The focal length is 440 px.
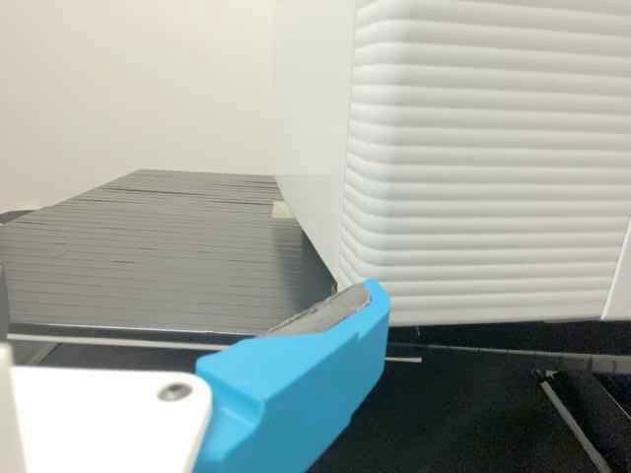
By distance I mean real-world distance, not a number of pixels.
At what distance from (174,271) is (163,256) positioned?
45 mm

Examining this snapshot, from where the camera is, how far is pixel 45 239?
47.3 cm

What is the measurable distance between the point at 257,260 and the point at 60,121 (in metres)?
0.791

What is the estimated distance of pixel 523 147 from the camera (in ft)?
0.623

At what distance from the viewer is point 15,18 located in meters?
0.918

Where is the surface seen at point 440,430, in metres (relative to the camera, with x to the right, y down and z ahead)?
(0.125, 0.195, 0.448)

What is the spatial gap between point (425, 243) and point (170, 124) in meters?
0.890

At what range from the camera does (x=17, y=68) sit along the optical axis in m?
0.948

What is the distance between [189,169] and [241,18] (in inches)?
13.32

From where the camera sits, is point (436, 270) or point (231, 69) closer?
point (436, 270)

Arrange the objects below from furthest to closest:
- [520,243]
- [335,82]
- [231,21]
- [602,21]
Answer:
1. [231,21]
2. [335,82]
3. [520,243]
4. [602,21]

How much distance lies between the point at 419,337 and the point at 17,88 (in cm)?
104.8

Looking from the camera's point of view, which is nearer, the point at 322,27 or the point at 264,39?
the point at 322,27

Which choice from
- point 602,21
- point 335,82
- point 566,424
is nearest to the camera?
point 602,21

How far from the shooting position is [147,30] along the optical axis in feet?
3.004

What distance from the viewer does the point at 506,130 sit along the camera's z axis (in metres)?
0.186

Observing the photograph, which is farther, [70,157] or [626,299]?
[70,157]

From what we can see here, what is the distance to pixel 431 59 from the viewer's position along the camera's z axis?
173 mm

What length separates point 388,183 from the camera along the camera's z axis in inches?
7.44

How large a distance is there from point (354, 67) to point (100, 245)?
36.5 centimetres

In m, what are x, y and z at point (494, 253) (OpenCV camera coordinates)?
(0.083, 0.008, 0.207)

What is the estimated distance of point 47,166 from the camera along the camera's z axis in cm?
101.1

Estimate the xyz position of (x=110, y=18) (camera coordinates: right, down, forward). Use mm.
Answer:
(-418, -445, 911)
